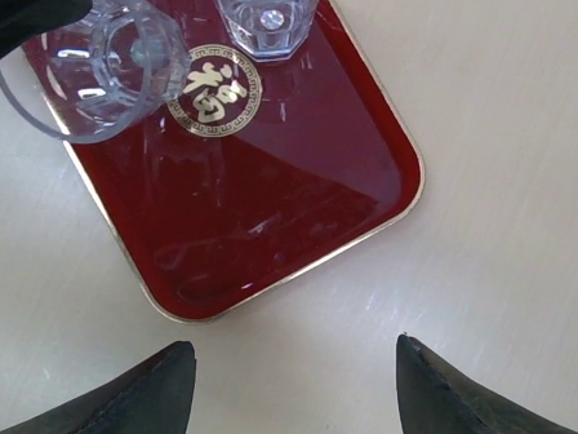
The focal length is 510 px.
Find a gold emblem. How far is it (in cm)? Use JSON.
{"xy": [219, 101], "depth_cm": 29.4}
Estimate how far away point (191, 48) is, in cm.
29.6
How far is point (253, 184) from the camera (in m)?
0.293
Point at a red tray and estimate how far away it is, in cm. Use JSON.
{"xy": [222, 211], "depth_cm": 29.1}
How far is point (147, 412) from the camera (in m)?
0.106
